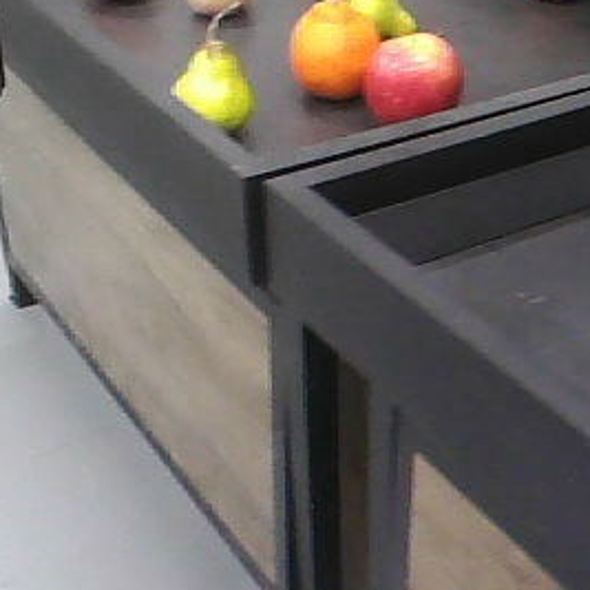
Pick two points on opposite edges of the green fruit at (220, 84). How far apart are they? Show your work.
Real size ≈ 6.5 cm
Edges: (190, 64), (252, 106)
Size in the image = √((252 - 190)² + (106 - 64)²) = 75 px
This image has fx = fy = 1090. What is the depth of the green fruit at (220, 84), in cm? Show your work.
Distance = focal length × real size / size in the image = 1090 × 6.5 / 75 = 94.5 cm
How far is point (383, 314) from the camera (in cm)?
74.4
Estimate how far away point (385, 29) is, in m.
1.20
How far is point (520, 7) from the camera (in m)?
1.38
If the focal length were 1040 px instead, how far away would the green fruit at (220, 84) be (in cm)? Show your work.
Distance = focal length × real size / size in the image = 1040 × 6.5 / 75 = 90.1 cm
